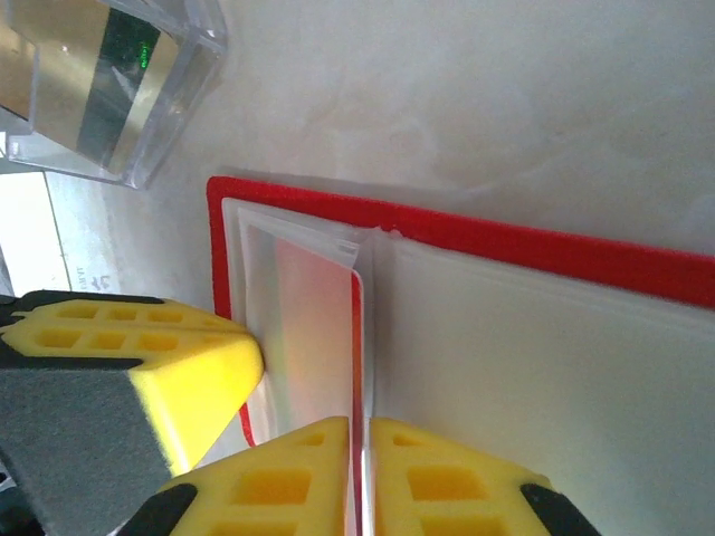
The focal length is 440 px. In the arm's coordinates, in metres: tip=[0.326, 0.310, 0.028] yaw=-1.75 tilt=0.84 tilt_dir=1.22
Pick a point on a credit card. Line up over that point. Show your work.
Credit card: at (307, 318)
Going straight down, the gripper lands at: (394, 417)
Gap right in the picture ≈ -0.033 m
Gap up in the picture ≈ 0.013 m
Picture right, in the arm's axes = (cos(yaw), sin(yaw)) = (cos(-1.75), sin(-1.75)) = (-0.178, -0.984)
Picture up, in the arm's axes = (-sin(yaw), cos(yaw)) = (0.984, -0.178)
Move = gap right × picture right + gap up × picture up = -0.033 × (-0.178, -0.984) + 0.013 × (0.984, -0.178) = (0.019, 0.030) m
New position = tip + move = (0.326, 0.310) + (0.019, 0.030) = (0.345, 0.340) m
Length of the move = √(0.019² + 0.030²) = 0.036 m
Lined up already (within 0.02 m)? 0.036 ≥ 0.02, so no
